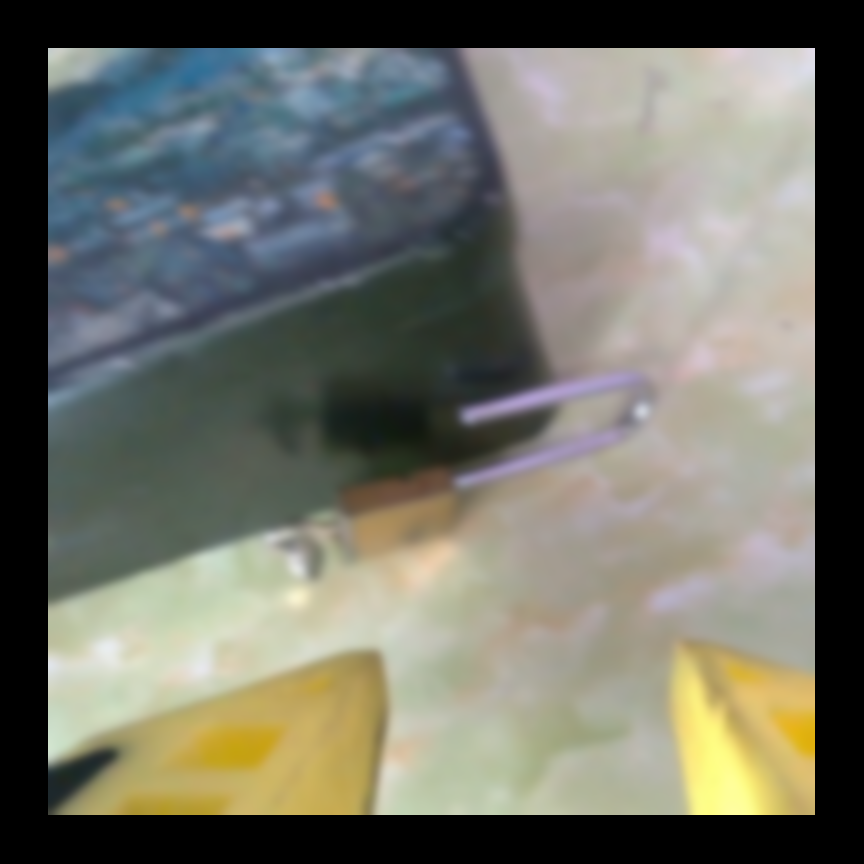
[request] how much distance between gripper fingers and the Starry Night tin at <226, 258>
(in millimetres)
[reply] 79 mm
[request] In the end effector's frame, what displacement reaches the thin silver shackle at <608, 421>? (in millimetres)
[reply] right 23 mm / up 5 mm / forward 83 mm
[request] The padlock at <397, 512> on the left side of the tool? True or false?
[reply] true
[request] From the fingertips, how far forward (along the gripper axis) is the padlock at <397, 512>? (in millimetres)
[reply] 47 mm
